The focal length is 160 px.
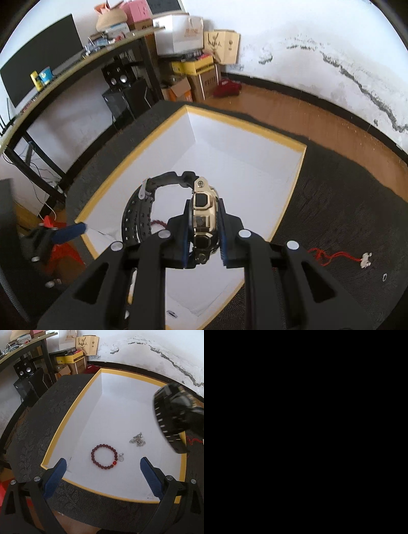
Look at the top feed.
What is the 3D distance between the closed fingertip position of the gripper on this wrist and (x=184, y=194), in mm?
175

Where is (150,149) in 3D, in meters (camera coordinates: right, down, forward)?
(-0.097, -0.031, 0.268)

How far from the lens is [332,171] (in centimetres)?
27.4

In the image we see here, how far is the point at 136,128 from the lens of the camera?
0.465 meters

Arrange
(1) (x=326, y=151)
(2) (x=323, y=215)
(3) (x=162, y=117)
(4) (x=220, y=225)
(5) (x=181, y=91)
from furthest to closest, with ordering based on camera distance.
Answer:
(5) (x=181, y=91) → (3) (x=162, y=117) → (1) (x=326, y=151) → (2) (x=323, y=215) → (4) (x=220, y=225)

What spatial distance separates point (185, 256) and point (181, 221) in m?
0.029

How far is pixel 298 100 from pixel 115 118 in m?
1.650

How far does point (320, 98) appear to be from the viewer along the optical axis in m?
1.008

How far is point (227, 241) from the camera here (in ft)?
0.250

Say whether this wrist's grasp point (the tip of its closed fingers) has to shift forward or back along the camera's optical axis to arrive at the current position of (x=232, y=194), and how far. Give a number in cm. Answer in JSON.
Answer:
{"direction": "forward", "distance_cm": 15.3}

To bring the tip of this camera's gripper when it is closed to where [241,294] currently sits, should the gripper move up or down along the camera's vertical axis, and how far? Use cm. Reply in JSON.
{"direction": "down", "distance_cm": 16.6}

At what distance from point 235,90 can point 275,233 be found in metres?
1.325

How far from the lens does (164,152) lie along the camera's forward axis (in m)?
0.301

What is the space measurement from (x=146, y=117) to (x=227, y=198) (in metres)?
0.398

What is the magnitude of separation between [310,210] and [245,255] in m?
0.252

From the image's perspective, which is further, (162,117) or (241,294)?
(162,117)

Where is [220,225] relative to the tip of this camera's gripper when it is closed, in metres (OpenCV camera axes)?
(0.008, 0.000, -0.040)

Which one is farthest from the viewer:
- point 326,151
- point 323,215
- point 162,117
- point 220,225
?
point 162,117

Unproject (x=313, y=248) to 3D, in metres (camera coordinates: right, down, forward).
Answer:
(0.192, 0.145, 0.196)

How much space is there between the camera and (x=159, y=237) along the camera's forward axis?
75 millimetres

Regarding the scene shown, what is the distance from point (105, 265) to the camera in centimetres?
5.2

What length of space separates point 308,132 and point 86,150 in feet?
5.778

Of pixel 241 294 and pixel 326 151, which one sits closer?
pixel 241 294

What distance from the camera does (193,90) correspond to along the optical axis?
1189 mm

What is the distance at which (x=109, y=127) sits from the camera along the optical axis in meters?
1.162

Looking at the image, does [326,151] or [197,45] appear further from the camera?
[197,45]

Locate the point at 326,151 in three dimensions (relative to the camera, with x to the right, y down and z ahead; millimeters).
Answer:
(314, -39, 309)
